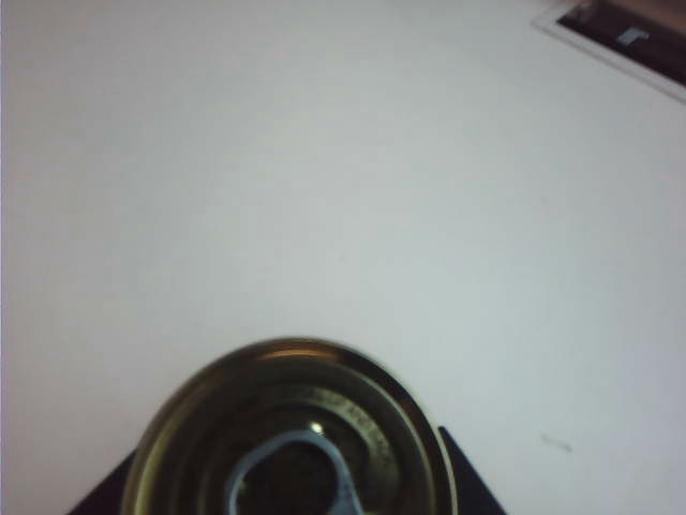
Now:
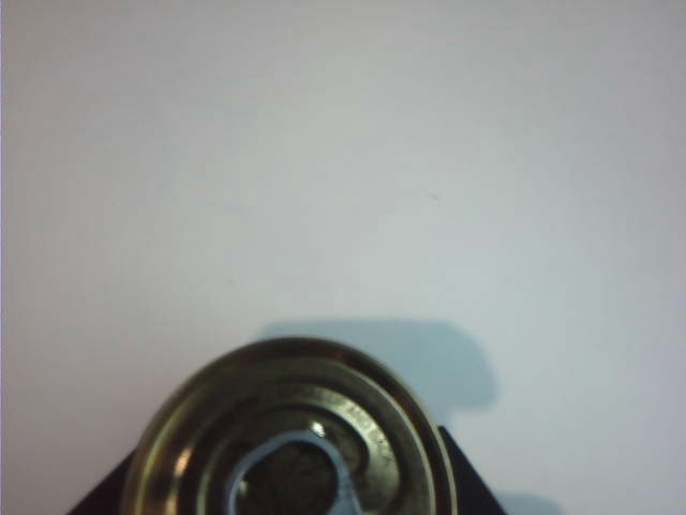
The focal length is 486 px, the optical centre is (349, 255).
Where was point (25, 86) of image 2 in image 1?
[33, 177]
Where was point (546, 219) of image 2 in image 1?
[422, 271]
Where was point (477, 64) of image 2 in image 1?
[378, 163]
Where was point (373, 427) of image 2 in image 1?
moved
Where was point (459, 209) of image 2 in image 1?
[364, 265]
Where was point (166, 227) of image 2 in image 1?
[151, 284]
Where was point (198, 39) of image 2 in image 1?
[173, 142]
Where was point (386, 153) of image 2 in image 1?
[314, 227]
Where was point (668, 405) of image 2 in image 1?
[496, 390]
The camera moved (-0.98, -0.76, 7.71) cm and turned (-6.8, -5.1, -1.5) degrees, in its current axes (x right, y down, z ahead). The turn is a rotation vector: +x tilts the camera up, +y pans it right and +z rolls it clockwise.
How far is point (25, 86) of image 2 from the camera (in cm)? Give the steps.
In image 1: (33, 177)
Lens distortion: small
With the camera's turn undone = (33, 177) rotated by (6.8, 5.1, 1.5) degrees = (87, 114)
Disparity in x = 87 - 25 = 62 px
Pixels from centre = 87 - 349 = -262 px
Depth = (focal length * move right - pixels from centre * move ahead) / disparity = (486 * (-0.98) - (-262) * 7.71) / 62 = (-476.28 - (-2020.02)) / 62 = 1543.74 / 62 = 24.9 cm
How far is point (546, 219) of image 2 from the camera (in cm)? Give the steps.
In image 1: (422, 271)
Lens distortion: small
With the camera's turn undone = (422, 271) rotated by (6.8, 5.1, 1.5) degrees = (468, 215)
Disparity in x = 468 - 546 = -78 px
Pixels from centre = 468 - 349 = 119 px
Depth = (focal length * move right - pixels from centre * move ahead) / disparity = (486 * (-0.98) - 119 * 7.71) / (-78) = (-476.28 - 917.49) / (-78) = -1393.77 / (-78) = 17.9 cm
